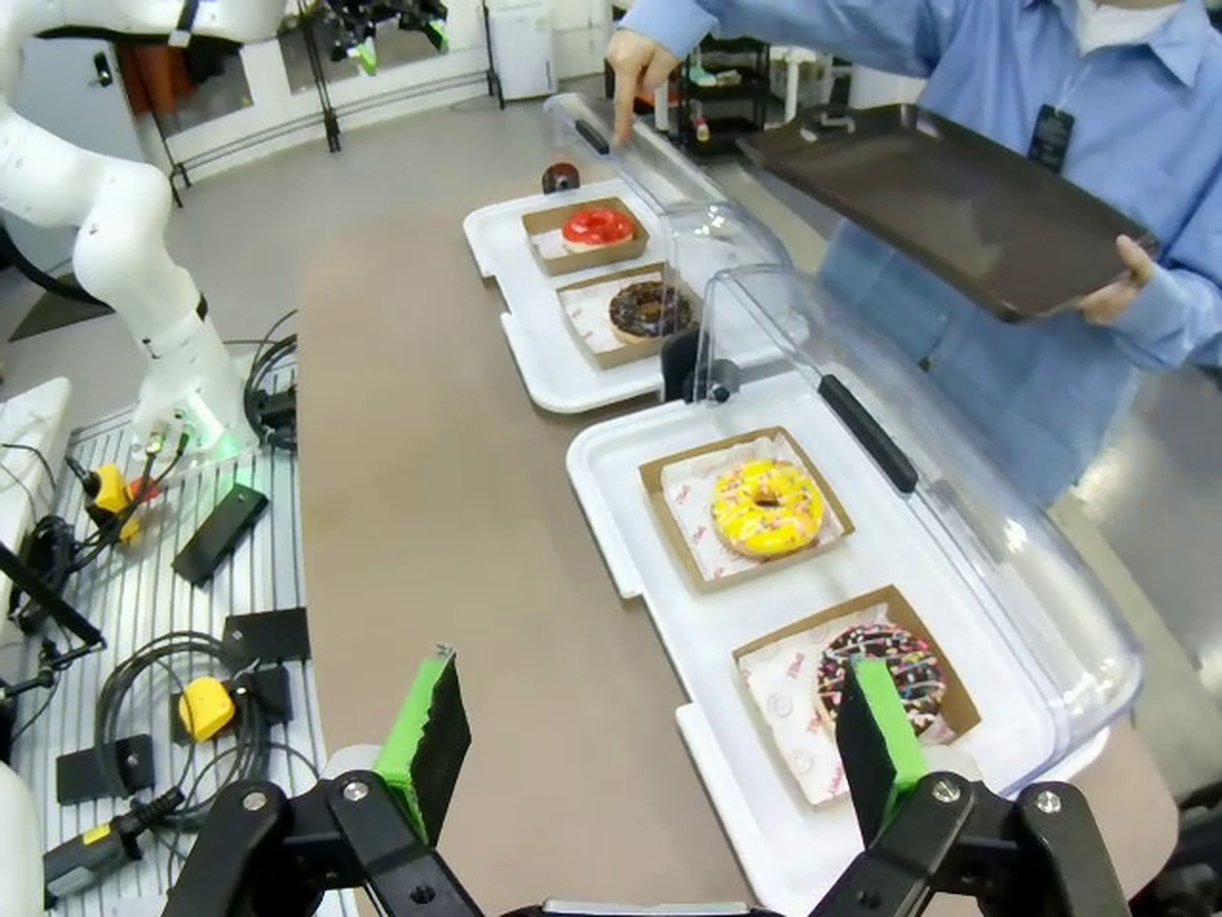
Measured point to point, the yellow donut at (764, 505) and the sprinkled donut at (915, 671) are 0.184 m apart.
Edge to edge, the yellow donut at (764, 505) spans 0.090 m.
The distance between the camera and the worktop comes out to 0.671 m.
